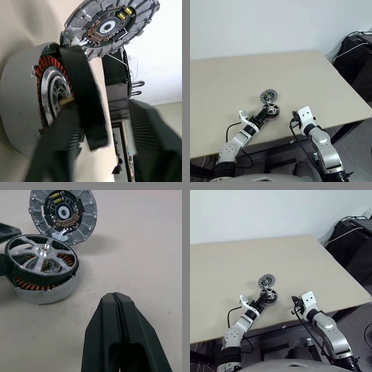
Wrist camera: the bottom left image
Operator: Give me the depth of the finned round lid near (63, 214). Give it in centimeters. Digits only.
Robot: 21.2
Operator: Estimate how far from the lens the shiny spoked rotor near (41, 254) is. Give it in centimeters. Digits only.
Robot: 20.4
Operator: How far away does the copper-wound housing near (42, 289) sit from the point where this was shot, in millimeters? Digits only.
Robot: 176
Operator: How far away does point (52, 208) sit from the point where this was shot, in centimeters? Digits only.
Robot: 21.1
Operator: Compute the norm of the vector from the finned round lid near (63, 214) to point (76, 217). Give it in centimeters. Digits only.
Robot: 1.9
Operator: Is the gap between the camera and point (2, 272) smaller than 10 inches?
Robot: yep
